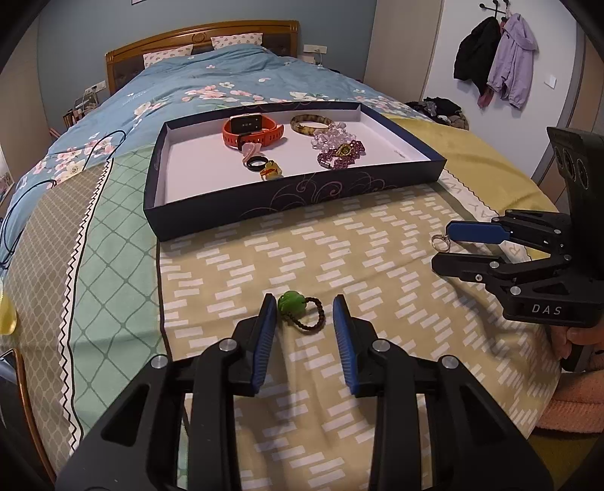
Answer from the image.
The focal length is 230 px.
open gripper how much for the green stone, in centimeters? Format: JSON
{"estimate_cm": 1.5}
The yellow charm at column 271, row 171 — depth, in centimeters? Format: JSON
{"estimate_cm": 20.1}
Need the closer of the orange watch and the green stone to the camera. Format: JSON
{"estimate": "green stone"}
